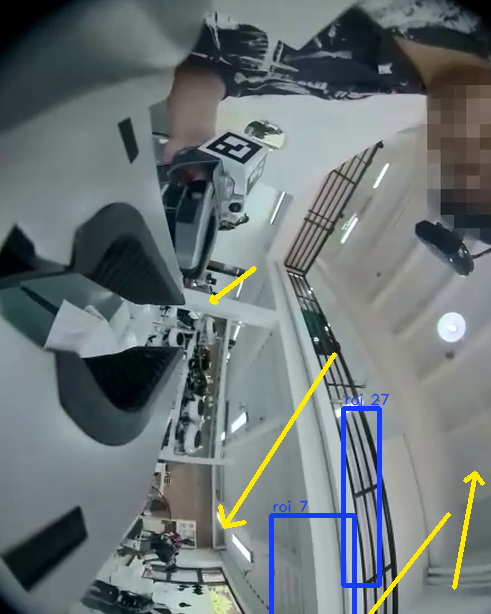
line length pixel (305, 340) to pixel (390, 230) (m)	5.72
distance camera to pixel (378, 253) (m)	5.01
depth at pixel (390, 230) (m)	4.58
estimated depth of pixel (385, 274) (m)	4.63
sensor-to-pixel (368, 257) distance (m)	5.45
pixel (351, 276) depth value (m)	6.13
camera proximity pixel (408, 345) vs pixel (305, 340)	pixel (305, 340)
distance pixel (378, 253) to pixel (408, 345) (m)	3.42
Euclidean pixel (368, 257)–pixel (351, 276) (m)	1.02
